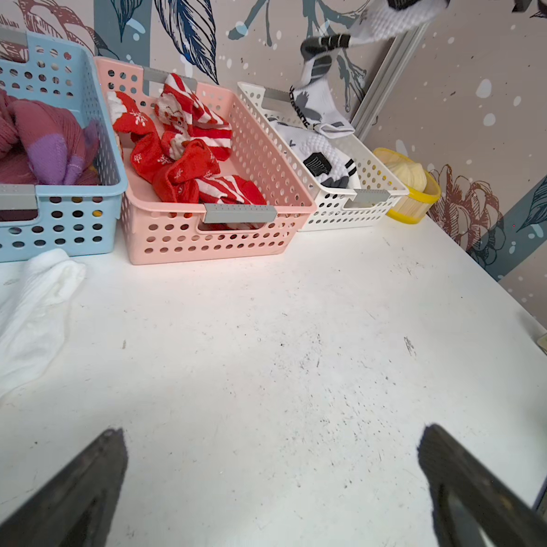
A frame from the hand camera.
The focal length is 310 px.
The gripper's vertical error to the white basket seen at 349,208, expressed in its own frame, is 2 inches down.
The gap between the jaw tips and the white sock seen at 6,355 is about 8 inches.
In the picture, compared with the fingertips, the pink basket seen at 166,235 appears higher.
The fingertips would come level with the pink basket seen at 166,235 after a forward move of 9 inches.
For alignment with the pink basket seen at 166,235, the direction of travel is left.
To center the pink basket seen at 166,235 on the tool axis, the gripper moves 4 inches left and 1 inch down.
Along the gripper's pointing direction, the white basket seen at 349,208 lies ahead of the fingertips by 16 inches.
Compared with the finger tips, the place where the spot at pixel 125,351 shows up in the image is higher.
